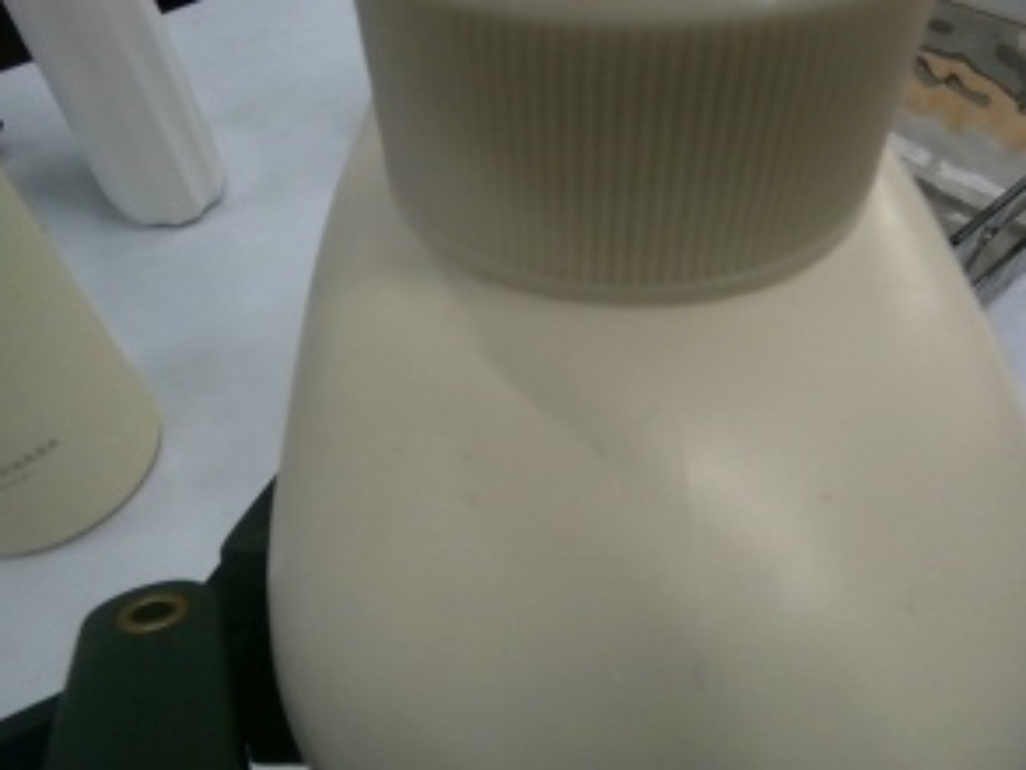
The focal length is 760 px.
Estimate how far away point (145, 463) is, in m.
0.265
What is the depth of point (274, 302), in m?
0.322
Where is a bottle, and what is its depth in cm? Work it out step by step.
Position in the image: (99, 43)
Edges: (71, 125), (180, 68)
Apparent size = √((180 − 71)² + (125 − 68)²) = 123 px
Actual size ≈ 5.2 cm
Depth = focal length × actual size / apparent size = 760 × 5.2 / 123 = 32.1 cm
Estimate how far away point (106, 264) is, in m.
0.345
